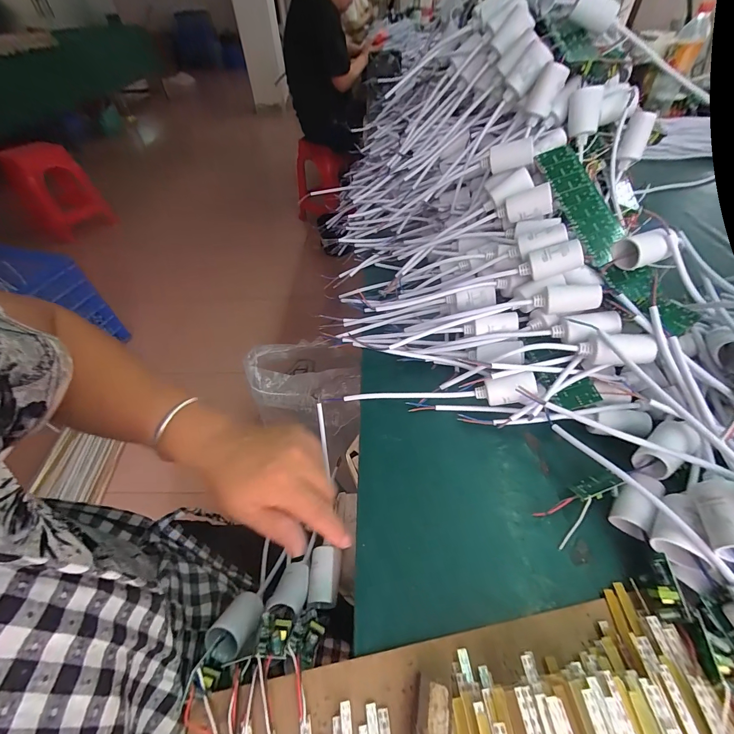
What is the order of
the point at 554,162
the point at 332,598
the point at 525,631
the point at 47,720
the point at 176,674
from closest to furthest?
the point at 47,720 → the point at 176,674 → the point at 525,631 → the point at 332,598 → the point at 554,162

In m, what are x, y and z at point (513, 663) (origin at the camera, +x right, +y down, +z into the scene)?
(0.093, 0.188, 0.213)

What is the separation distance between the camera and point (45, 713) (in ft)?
0.434

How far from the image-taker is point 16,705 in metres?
0.127

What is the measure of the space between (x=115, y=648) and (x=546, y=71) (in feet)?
1.860

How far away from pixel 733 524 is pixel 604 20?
18.77 inches

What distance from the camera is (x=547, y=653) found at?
0.710 ft

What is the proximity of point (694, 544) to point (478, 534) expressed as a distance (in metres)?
0.135

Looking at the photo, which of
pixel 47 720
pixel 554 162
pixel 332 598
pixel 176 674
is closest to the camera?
pixel 47 720

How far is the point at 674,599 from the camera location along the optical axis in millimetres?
217

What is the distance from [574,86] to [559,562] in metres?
0.475

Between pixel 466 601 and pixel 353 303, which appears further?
pixel 353 303

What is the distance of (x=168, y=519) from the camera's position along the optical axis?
34.1cm

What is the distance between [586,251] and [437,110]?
321 mm

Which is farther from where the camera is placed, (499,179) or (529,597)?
(499,179)

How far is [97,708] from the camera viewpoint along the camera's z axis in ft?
0.482

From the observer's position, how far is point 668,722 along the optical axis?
0.171 metres

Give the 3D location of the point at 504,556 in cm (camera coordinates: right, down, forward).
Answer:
(10.6, 14.5, 25.8)

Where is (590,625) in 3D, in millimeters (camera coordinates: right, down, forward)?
(150, 174, 226)

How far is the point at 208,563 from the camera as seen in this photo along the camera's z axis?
336 mm

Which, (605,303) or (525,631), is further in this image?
(605,303)

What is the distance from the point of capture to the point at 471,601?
0.238 meters

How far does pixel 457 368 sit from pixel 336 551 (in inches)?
8.73
